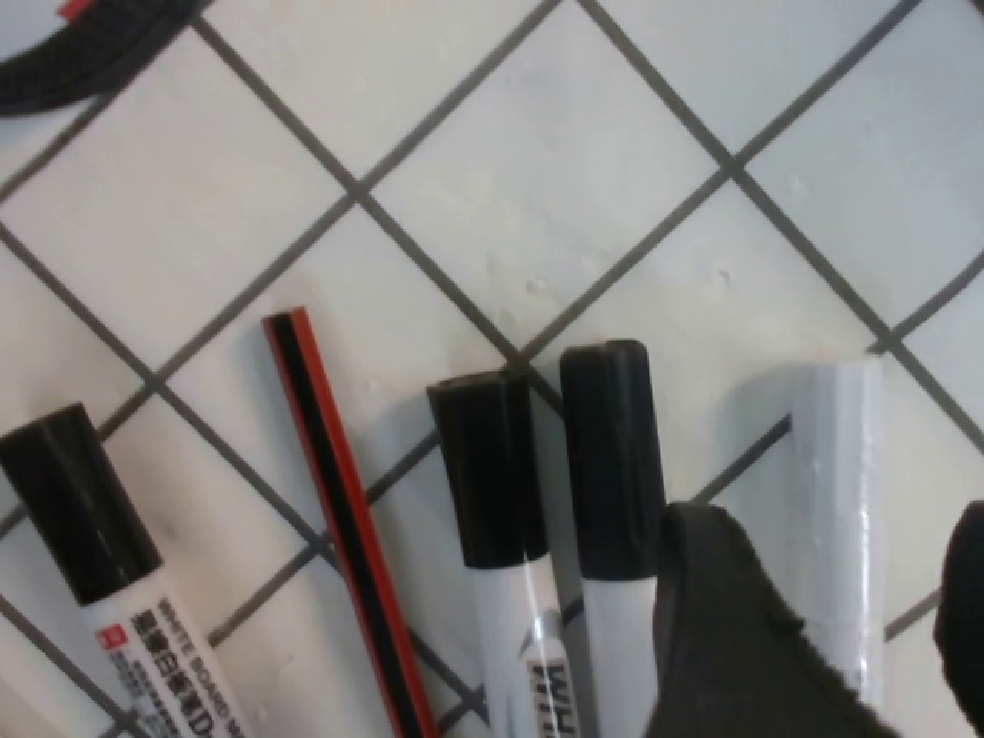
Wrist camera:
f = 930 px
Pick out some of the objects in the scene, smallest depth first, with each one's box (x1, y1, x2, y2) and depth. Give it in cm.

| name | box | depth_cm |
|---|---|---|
| whiteboard marker | [560, 341, 666, 738] | 14.5 |
| whiteboard marker | [429, 372, 580, 738] | 14.5 |
| black curved strap | [0, 0, 198, 115] | 14.7 |
| whiteboard marker | [0, 404, 251, 738] | 14.8 |
| white cylindrical stick | [790, 357, 884, 707] | 14.9 |
| red and black pencil | [263, 308, 438, 738] | 15.1 |

